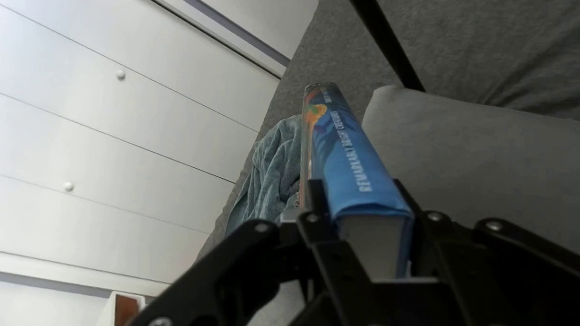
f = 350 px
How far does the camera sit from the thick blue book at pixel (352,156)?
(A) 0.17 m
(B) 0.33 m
A

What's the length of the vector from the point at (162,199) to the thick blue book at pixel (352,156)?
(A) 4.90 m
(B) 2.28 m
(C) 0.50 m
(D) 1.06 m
B

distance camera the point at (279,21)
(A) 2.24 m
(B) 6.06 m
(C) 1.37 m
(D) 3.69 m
A

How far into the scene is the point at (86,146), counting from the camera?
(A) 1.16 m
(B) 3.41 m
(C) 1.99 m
C

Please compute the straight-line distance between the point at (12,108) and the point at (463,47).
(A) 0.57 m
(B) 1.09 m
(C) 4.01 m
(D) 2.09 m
D

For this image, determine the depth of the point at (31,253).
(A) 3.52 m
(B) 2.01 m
B

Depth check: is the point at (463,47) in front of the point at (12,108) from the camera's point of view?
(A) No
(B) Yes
B

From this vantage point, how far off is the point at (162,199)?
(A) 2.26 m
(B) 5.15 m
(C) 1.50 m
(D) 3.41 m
A

